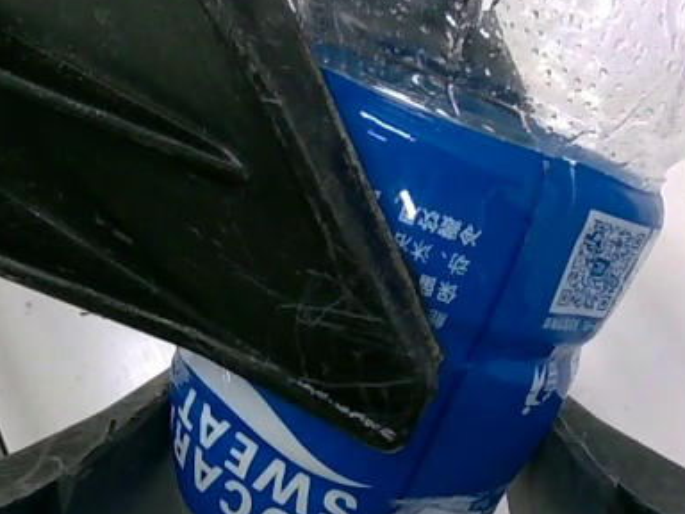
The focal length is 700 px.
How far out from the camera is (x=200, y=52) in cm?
7.8

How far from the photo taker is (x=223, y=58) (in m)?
0.077

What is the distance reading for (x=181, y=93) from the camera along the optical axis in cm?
8.0

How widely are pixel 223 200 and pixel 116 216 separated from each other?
16 millimetres

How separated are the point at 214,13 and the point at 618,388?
294mm

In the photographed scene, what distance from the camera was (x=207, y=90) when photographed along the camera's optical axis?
0.079m

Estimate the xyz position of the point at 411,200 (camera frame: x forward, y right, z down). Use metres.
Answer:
(0.087, 0.009, -0.007)

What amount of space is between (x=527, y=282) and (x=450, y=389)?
0.017m

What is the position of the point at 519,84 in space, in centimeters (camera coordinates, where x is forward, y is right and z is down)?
(9.2, 2.4, -2.3)

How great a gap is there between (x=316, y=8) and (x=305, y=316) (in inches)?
1.79

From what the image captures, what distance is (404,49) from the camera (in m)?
0.094

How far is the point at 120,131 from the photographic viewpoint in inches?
3.31

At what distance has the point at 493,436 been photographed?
0.102 m

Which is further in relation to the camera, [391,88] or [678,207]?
[678,207]

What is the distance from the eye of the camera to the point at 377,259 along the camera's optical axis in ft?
0.270

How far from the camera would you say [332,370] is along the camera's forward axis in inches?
3.39

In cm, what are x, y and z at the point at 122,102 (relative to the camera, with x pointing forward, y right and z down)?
(8.3, -2.5, -1.8)

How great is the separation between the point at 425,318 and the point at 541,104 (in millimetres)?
33

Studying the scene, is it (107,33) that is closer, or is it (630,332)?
(107,33)

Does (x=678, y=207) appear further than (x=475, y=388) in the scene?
Yes

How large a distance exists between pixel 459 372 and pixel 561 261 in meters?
0.020
